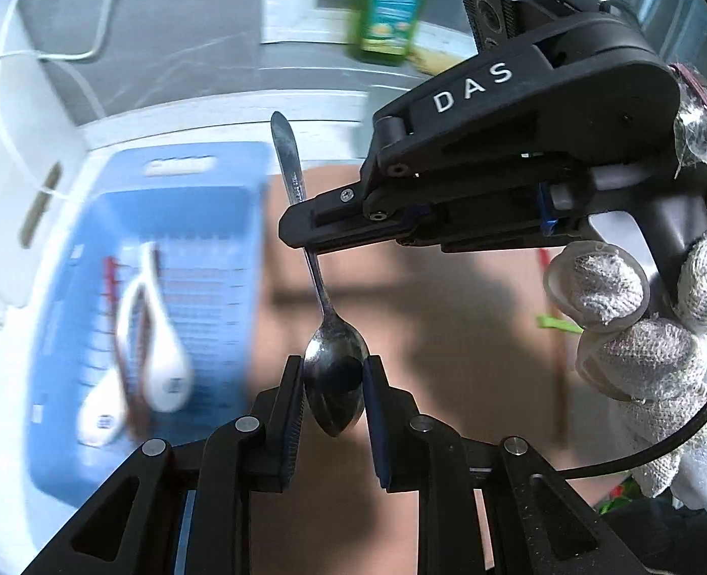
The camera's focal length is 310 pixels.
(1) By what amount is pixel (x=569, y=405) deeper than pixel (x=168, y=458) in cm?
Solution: 19.5
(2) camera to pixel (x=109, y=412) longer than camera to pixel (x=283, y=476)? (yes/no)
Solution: yes
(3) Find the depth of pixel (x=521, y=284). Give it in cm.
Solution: 30.5
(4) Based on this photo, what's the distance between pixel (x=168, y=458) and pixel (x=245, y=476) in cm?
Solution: 2.1
